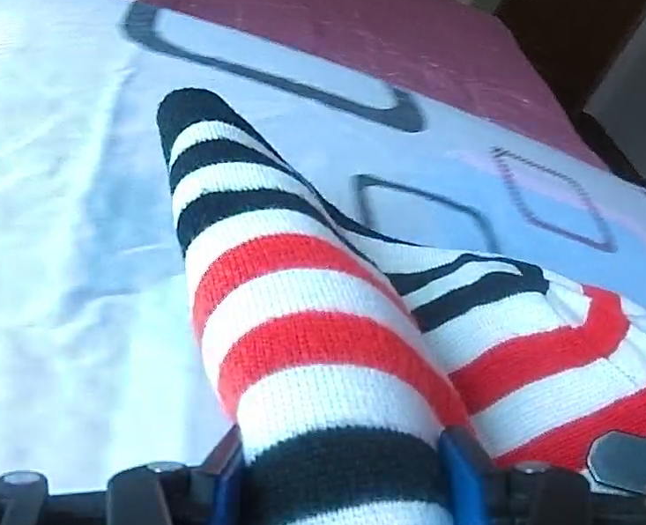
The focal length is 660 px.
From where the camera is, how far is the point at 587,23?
302.5cm

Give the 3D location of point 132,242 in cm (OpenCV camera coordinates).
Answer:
(-8.2, -0.9, 27.3)

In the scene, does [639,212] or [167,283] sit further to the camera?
[639,212]

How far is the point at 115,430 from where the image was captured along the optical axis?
205mm

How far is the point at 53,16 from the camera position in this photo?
1.294 feet

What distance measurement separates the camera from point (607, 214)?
21.44 inches

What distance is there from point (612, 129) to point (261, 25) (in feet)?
8.890

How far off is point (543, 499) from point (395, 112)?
44.2cm

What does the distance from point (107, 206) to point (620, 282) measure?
36.6 cm

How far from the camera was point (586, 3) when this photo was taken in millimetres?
2936

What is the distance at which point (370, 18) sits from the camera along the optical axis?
1.439 m

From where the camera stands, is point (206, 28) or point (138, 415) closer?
point (138, 415)

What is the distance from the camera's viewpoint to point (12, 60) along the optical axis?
1.108 feet

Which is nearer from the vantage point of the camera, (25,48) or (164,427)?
(164,427)

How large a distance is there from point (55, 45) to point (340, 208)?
206 mm

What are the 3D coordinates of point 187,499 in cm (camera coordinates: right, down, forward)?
(-2.3, 3.9, 10.1)

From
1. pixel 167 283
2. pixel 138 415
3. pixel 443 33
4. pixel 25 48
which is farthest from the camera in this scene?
pixel 443 33

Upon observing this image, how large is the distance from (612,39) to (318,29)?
2532mm

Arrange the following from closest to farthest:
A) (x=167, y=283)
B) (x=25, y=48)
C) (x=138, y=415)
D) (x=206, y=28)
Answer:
(x=138, y=415)
(x=167, y=283)
(x=25, y=48)
(x=206, y=28)

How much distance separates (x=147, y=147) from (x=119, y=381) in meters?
0.151

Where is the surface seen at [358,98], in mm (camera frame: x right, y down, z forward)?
(26, -126, 492)

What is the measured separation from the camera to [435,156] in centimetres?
47.2

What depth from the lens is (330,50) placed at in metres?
1.172
